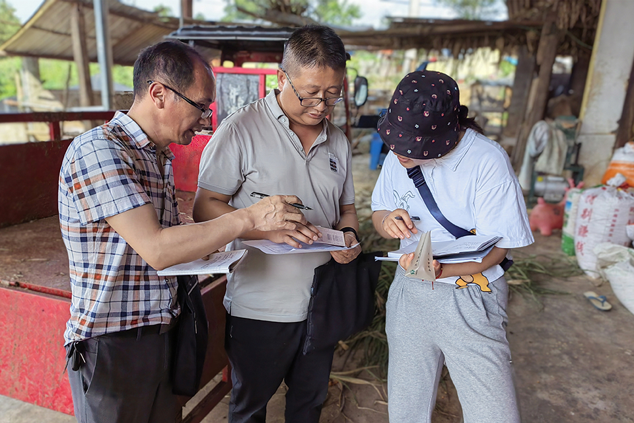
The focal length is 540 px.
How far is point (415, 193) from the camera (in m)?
1.456
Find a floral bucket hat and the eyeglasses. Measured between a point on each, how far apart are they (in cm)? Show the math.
Floral bucket hat: at (422, 116), depth ≈ 129.8 cm
Eyeglasses: at (197, 105), depth ≈ 118.8 cm
Offset across the image ≈ 51.6 cm
Depth offset = 129.8 - 118.8 = 11.0 cm
Total distance = √(offset across the image² + depth offset²) = √(51.6² + 11.0²) = 52.8 cm
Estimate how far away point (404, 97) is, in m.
1.316
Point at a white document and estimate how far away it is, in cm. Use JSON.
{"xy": [453, 250], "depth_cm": 125.9}
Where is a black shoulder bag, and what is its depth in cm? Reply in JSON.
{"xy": [189, 339], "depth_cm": 132.4}
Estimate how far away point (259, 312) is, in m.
1.451
